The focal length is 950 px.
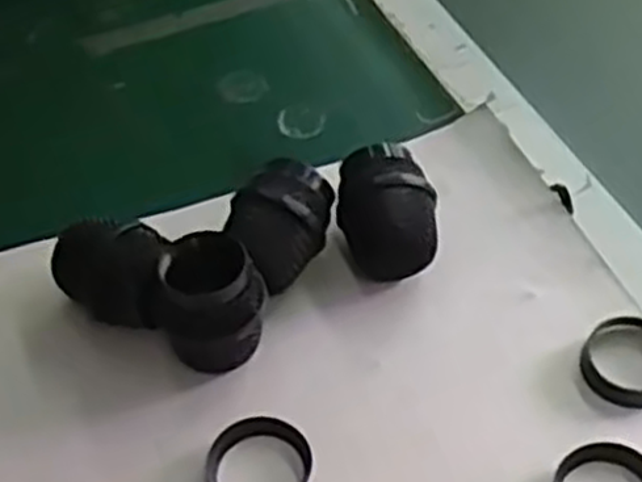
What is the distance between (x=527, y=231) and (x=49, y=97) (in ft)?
1.009

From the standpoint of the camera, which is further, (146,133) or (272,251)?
(146,133)

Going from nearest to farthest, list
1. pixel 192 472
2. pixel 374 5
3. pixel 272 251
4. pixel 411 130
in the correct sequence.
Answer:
pixel 192 472
pixel 272 251
pixel 411 130
pixel 374 5

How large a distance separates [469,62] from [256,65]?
0.131 meters

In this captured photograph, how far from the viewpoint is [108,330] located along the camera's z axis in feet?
1.487

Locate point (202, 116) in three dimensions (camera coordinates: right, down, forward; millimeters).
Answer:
(-70, -74, 569)

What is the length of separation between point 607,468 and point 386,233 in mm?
148

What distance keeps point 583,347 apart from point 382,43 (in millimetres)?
259

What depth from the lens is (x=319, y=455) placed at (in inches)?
15.87

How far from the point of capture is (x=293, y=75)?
1.947 ft

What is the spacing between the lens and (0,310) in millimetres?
471

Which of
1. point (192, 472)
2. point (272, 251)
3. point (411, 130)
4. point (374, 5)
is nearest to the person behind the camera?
point (192, 472)

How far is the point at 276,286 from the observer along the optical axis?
463 millimetres

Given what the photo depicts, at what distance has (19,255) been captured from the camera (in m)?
0.488

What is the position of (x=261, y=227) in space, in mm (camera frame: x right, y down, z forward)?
(-28, -6, 450)

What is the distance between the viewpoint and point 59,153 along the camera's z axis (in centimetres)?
56.4

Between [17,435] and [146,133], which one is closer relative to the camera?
[17,435]

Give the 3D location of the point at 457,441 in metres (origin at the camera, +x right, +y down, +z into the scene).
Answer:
(0.058, 0.086, 0.406)

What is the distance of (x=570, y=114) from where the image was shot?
1355 mm

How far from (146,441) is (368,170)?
165 millimetres

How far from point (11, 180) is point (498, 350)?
11.86 inches

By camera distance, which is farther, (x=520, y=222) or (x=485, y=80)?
(x=485, y=80)

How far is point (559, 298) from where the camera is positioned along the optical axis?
0.459 metres
